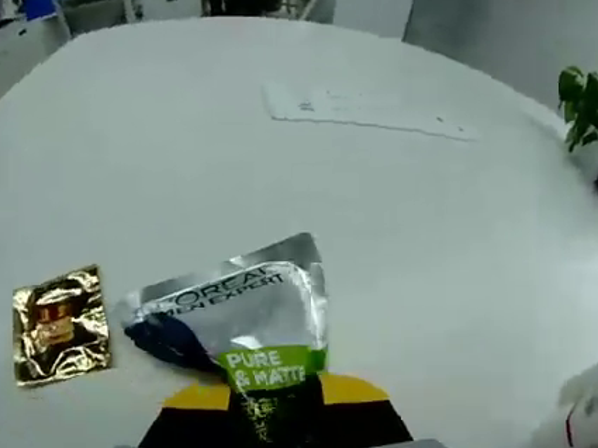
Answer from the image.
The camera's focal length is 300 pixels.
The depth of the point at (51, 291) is 12 cm.
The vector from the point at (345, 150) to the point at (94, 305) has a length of 23 cm.
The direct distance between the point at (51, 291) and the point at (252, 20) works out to 76 cm.
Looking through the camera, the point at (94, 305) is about 13 cm away.
